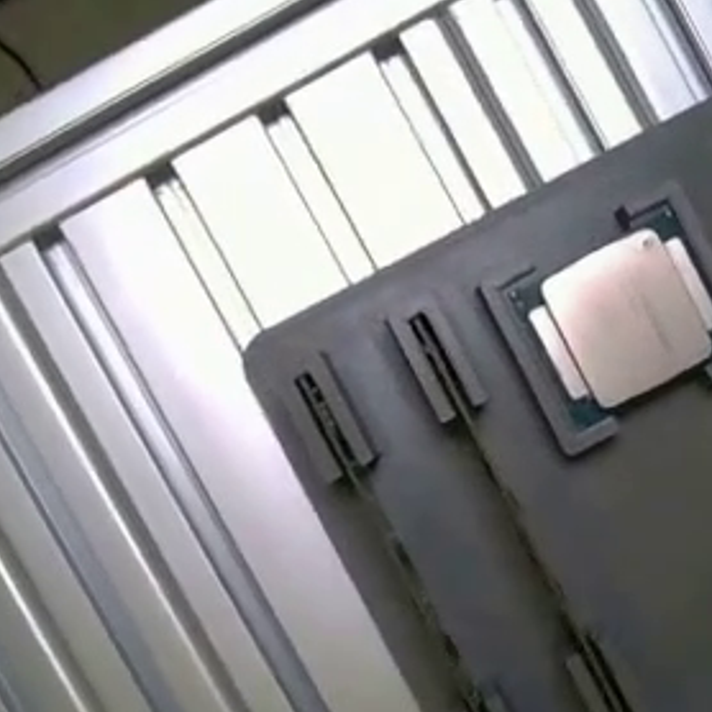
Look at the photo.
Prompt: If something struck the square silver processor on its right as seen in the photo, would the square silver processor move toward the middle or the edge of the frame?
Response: the middle

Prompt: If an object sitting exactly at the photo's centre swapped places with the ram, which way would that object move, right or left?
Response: right

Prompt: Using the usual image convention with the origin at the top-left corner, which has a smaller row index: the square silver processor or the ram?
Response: the square silver processor

